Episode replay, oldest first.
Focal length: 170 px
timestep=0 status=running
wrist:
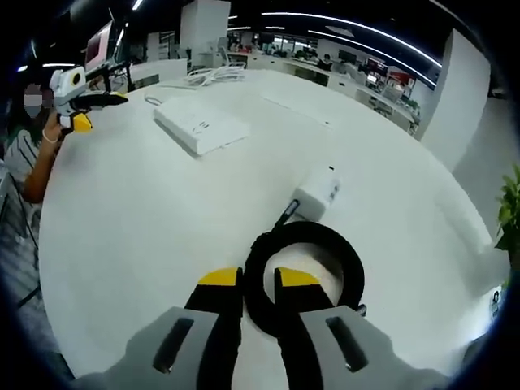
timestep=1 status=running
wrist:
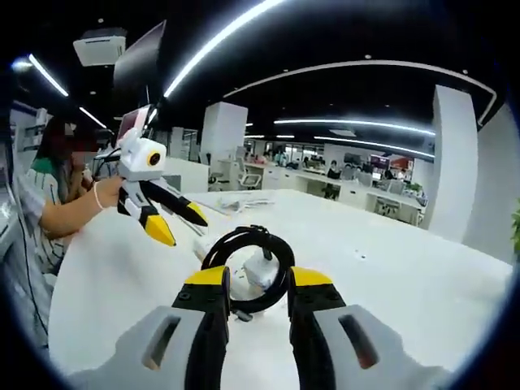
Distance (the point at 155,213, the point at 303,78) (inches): 153.1
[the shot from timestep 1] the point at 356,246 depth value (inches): 16.6
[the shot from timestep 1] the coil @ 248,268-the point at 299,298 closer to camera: point at 299,298
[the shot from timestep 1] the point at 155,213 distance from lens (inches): 8.0
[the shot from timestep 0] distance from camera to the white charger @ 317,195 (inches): 5.7
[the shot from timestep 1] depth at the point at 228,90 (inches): 151.7
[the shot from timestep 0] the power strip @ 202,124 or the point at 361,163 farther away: point at 361,163
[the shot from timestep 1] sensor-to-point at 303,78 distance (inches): 116.9
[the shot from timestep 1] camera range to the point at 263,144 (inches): 212.0
